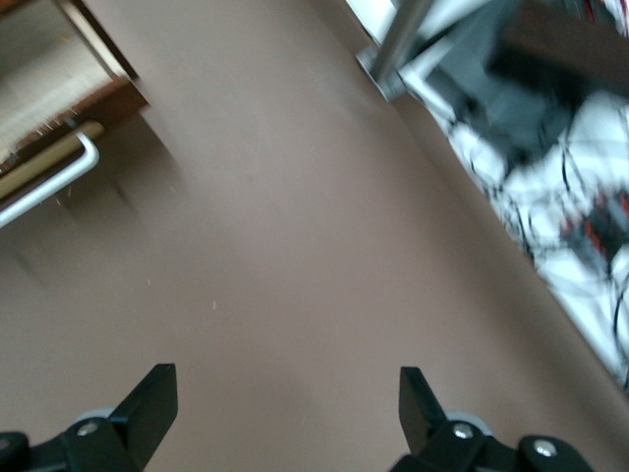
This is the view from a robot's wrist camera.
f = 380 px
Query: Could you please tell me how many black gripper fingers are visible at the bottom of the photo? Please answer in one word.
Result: Two
Query: Which is at less depth: the spot at [102, 78] or the spot at [293, 390]?
Result: spot at [102, 78]
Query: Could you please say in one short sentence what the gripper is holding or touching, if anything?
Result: The gripper is not holding or touching anything.
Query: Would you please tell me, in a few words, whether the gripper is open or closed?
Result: It is open.
Query: Checking: how far is the spot at [437, 289] from my camera right now (inches)? Leave out the unit.
Result: 24.0
Query: Hey, which is nearer the camera, the spot at [538, 139] or the handle near [55, 179]?
Result: handle near [55, 179]
